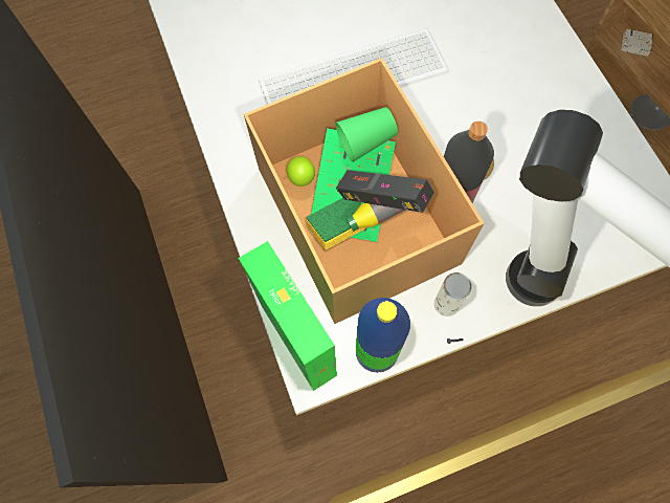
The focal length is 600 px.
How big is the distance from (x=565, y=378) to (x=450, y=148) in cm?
129.8

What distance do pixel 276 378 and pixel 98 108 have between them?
1.349 m

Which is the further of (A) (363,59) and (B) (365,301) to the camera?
(A) (363,59)

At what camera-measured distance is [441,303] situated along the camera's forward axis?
1.186 meters

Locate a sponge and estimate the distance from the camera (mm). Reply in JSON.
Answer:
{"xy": [333, 222], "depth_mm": 1181}

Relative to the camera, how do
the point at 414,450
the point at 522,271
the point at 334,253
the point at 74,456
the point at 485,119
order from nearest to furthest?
the point at 74,456 → the point at 522,271 → the point at 334,253 → the point at 485,119 → the point at 414,450

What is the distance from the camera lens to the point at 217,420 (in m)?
2.048

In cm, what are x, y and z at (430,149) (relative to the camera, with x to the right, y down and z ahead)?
(18.3, -19.5, 115.2)

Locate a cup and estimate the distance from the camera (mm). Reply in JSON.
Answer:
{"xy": [365, 132], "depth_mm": 1168}

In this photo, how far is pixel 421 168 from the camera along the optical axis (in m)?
1.247

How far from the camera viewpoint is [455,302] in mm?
1139

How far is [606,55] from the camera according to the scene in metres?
2.296

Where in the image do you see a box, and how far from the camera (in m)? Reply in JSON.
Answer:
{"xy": [291, 315], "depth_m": 0.943}

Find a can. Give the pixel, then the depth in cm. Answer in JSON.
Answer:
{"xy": [452, 293], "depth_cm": 112.1}

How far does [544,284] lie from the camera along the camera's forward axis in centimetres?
114.4

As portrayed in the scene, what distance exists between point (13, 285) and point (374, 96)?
163.5 centimetres

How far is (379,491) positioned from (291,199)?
64.0 cm

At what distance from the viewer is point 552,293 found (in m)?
1.167

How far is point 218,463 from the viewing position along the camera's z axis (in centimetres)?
191.9

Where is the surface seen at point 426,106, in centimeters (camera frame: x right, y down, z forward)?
(21.6, -34.1, 142.2)
